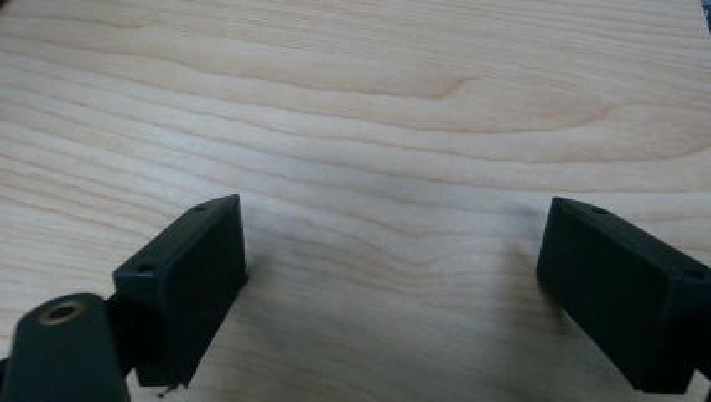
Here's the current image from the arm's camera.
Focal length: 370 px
Query: The spot at pixel (222, 121) is how far from the camera?
Result: 126 millimeters.
Query: Estimate the distance from the camera to the spot at pixel (676, 161).
Result: 117 millimeters.
Query: Looking at this photo, what's the depth of the spot at pixel (307, 119)?
Result: 126 millimeters.
Query: how far the spot at pixel (307, 119) from the spot at pixel (183, 377)
Result: 87 millimeters.
Query: Find the distance between the spot at pixel (259, 335) and the camera.
Result: 93 millimeters.
Query: Less than 200 millimeters from the camera: is that where the spot at pixel (269, 285) is? Reply YES or NO.
Result: YES.
Query: Order the spot at pixel (683, 205) and the spot at pixel (183, 377) by distance to the camera: which is closest?
Result: The spot at pixel (183, 377).
